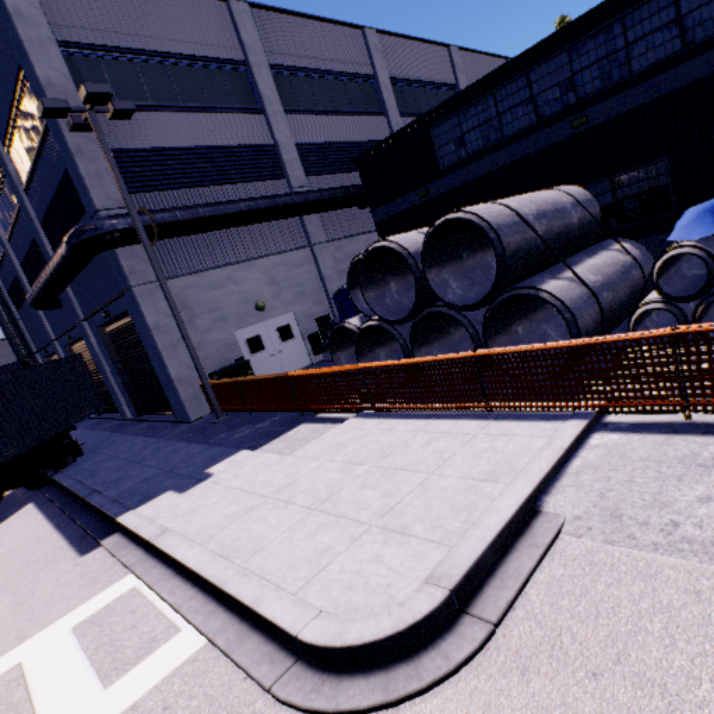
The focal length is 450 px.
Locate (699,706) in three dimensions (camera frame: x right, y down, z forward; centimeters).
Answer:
(217, 222, 257)

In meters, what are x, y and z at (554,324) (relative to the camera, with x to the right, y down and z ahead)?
(5.05, -0.80, 11.14)

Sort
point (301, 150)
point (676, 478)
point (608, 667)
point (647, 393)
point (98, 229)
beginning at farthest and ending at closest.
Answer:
point (301, 150) → point (98, 229) → point (647, 393) → point (676, 478) → point (608, 667)

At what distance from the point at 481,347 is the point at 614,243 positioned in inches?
198

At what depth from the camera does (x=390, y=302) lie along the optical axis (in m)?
11.9

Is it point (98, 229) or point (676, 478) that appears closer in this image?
point (676, 478)

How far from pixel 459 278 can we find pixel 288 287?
11016 mm

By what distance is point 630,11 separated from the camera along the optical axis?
1162 centimetres

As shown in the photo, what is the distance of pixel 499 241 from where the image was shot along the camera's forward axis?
8.54 meters

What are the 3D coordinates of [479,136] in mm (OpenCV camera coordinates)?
(4265, -7511, 15498)

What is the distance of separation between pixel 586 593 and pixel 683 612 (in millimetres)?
724

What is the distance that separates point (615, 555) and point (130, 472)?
1157 centimetres

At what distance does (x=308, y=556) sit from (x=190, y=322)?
13.6 m

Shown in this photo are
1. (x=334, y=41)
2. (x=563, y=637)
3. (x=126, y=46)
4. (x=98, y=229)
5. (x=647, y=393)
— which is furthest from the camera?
(x=334, y=41)

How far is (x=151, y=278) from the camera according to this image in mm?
16246

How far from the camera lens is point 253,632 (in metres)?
4.60

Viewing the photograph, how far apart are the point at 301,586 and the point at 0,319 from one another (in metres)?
36.5

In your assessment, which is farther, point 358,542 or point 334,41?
point 334,41

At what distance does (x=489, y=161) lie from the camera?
15386mm

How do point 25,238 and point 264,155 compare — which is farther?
point 25,238

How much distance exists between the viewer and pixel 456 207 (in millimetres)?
16856

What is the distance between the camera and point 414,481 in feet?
20.4

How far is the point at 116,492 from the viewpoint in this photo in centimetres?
1061
